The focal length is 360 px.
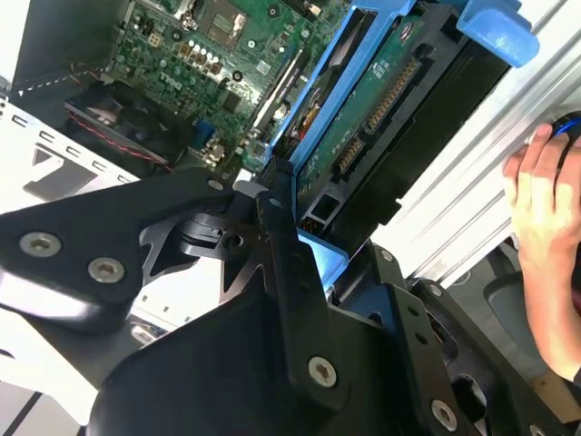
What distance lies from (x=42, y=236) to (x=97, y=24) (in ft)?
1.182

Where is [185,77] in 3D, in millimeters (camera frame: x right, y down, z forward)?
(-115, -154, 399)

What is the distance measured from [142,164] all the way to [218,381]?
27.4 centimetres

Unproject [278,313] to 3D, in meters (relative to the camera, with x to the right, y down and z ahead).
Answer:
(-0.002, 0.019, 0.072)

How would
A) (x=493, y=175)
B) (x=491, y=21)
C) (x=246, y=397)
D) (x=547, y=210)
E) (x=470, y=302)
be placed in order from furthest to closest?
(x=470, y=302)
(x=493, y=175)
(x=547, y=210)
(x=491, y=21)
(x=246, y=397)

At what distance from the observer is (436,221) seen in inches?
19.31

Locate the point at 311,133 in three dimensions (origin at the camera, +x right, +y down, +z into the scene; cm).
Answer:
(1.0, -3.6, 15.5)

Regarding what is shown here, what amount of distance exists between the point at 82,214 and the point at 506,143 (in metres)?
0.474

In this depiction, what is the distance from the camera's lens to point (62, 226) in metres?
0.071

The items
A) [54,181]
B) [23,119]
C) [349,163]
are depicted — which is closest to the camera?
[349,163]

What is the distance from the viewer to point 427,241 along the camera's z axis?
507 millimetres

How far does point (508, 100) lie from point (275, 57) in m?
0.267

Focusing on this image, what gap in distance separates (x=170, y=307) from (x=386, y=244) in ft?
1.224

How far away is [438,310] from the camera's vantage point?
0.371 ft

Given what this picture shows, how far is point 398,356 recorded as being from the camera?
0.080 m

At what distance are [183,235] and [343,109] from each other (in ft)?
0.254

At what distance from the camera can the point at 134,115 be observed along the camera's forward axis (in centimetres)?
33.0

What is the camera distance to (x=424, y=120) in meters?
0.110

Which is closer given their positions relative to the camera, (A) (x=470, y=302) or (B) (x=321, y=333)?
(B) (x=321, y=333)

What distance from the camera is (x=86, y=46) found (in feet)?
1.131

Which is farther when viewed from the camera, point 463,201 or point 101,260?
point 463,201

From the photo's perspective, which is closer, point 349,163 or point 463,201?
point 349,163

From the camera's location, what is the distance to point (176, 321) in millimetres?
628
